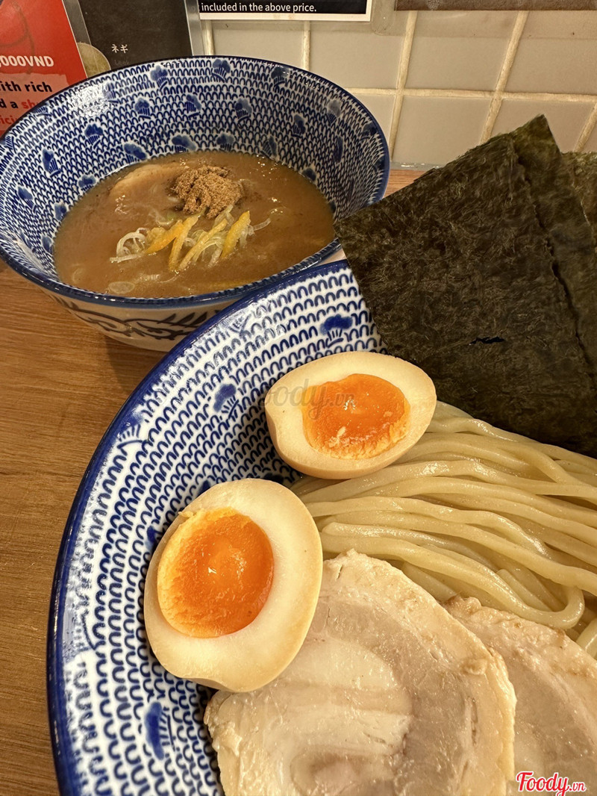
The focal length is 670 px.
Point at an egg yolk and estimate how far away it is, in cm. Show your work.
Location: (215, 573)
Opposite edges: (188, 635), (242, 514)
Size in the image = sqrt((242 - 188)^2 + (635 - 514)^2) = 133 px
Physical size ≈ 3.4 cm
Distance from the camera = focal length * physical size / size in the image = 670 * 3.4 / 133 = 17.1 cm
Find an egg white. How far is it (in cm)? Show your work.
Location: (277, 609)
Opposite edges: (210, 685), (292, 493)
Size in the image = sqrt((292 - 210)^2 + (685 - 493)^2) = 209 px
Physical size ≈ 5.2 cm
Distance from the camera = focal length * physical size / size in the image = 670 * 5.2 / 209 = 16.7 cm
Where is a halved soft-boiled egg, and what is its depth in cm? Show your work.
Location: (233, 585)
Opposite edges: (198, 682), (272, 482)
Size in the image = sqrt((272 - 198)^2 + (682 - 482)^2) = 213 px
Physical size ≈ 5.4 cm
Distance from the camera = focal length * physical size / size in the image = 670 * 5.4 / 213 = 17.0 cm
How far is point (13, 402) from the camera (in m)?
0.256
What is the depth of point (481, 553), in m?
0.206
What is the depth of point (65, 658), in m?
0.143
